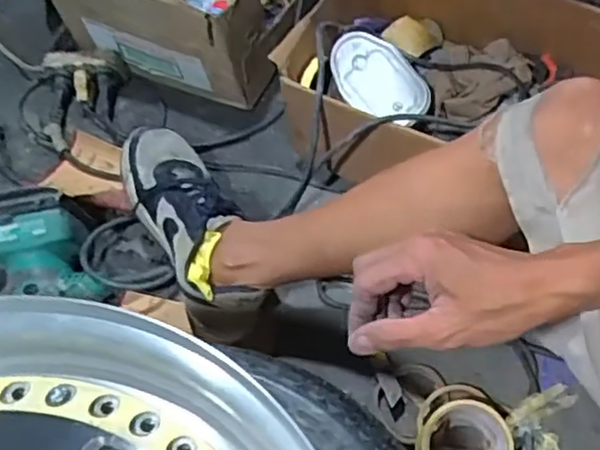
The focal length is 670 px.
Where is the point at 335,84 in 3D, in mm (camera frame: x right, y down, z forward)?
(48, -176, 863)

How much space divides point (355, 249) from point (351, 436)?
17.6 cm

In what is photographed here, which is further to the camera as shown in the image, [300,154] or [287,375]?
[300,154]

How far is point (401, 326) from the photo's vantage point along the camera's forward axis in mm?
421

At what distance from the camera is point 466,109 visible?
2.748 ft

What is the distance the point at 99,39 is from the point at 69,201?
29.0 cm

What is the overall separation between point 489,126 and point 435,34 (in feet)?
1.39

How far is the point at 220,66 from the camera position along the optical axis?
0.91 meters

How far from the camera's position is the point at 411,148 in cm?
76.5

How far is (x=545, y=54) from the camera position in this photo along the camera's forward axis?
863 mm

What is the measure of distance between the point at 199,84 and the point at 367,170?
0.976 feet

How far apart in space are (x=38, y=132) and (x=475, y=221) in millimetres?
671

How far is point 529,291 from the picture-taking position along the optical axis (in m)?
0.39

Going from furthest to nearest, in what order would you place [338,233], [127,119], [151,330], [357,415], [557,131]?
[127,119], [338,233], [357,415], [557,131], [151,330]

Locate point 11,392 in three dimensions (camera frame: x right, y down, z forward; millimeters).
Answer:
(-174, 104, 449)

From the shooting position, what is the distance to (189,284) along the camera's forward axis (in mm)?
740

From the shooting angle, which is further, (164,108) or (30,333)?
(164,108)

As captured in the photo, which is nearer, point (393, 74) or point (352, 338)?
point (352, 338)

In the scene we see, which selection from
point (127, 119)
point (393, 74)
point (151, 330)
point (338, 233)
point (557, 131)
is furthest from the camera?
point (127, 119)

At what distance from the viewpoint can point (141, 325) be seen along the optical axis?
0.43 meters

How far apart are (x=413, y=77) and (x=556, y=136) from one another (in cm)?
38.4

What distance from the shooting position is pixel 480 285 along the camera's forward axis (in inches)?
15.82

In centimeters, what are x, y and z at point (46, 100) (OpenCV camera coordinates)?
(-34.2, -17.0, 102.3)
